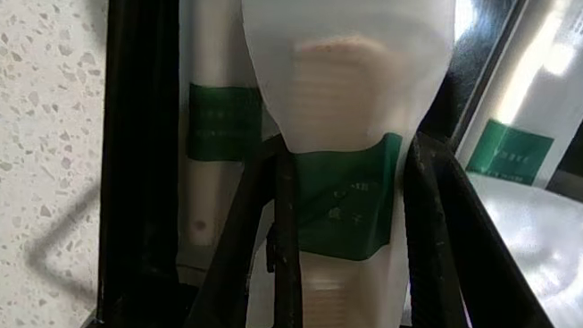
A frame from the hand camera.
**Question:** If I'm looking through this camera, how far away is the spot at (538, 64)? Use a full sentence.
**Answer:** The z-distance from the camera to the spot at (538, 64) is 19.3 cm.

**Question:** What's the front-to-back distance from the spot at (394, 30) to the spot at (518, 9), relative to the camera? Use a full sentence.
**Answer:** Behind the spot at (394, 30), at a greater camera distance, sits the spot at (518, 9), by 8.3 cm.

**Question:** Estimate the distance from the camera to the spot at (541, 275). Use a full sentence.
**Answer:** The range from the camera to the spot at (541, 275) is 19.6 cm.

